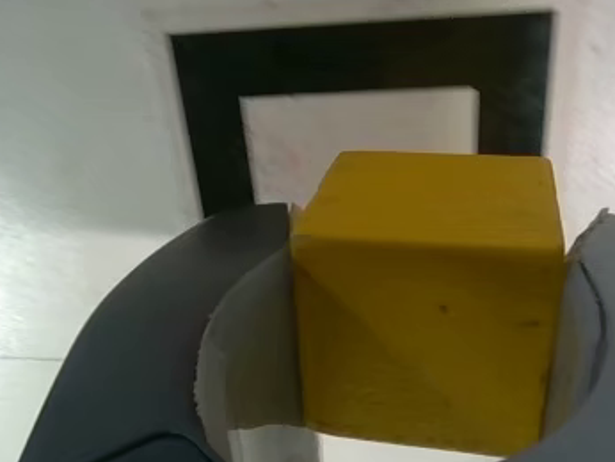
### i need the depth for the surface at (98, 233)
a: 4 in
b: 9 in
b

### What distance is the surface at (429, 103) from the camera at?
a: 20 in
b: 7 in
c: 12 in
b

### how far past the surface at (367, 390) is the surface at (11, 155), depth-wise
a: 6 in
b: 12 in
c: 4 in
d: 8 in
c

### What's the camera's distance to the surface at (400, 112)?
a: 24 in
b: 7 in
c: 13 in
d: 44 in
b

### What is the depth value of the surface at (166, 143)?
a: 12 in
b: 5 in
c: 8 in
d: 3 in
c

### How far away from the viewer does the surface at (319, 317) sit?
a: 1 in
b: 4 in
c: 2 in
b

### How far are the surface at (429, 103) and the surface at (98, 233) from each other?
a: 7 in
b: 4 in
c: 2 in
b

